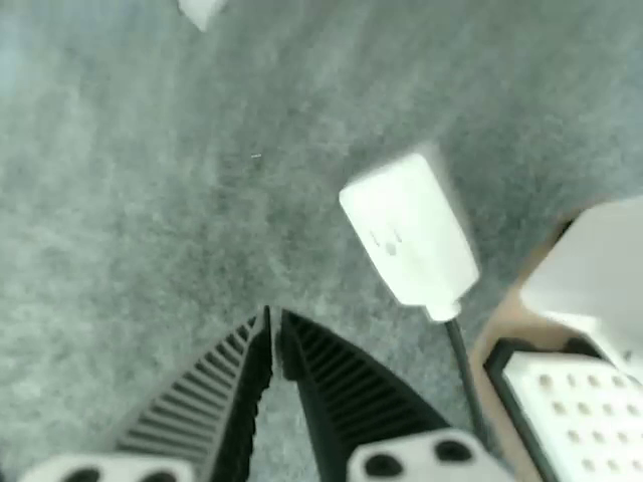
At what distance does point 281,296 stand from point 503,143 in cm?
10.7

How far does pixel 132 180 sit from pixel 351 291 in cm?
9.2

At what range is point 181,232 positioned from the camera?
0.17 meters

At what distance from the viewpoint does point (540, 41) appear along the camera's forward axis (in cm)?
18.5

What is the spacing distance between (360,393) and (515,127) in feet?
0.45

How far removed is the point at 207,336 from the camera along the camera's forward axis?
16.8 centimetres

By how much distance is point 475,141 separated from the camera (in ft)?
0.59

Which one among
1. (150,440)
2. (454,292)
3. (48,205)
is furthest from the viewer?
(48,205)

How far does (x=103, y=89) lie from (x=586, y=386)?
0.674ft

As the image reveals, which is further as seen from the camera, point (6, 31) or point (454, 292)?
point (6, 31)

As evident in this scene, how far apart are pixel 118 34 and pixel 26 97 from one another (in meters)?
0.04

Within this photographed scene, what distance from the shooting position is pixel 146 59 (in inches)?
6.81

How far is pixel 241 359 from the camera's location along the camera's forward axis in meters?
0.10

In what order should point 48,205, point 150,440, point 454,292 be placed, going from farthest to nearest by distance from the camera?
point 48,205 > point 454,292 > point 150,440

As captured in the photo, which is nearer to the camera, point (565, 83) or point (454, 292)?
point (454, 292)

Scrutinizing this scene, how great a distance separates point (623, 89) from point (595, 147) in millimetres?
28

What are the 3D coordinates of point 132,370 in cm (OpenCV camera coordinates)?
(-6.8, 4.7, 16.5)

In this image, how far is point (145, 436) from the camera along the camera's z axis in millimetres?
79

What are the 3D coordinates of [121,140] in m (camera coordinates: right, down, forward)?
(-0.074, -0.038, 0.170)

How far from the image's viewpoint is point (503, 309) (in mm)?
177

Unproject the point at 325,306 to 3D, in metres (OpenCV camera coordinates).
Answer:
(0.002, 0.025, 0.172)

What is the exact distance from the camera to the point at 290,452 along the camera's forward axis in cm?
16.7

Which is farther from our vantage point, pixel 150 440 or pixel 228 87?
pixel 228 87
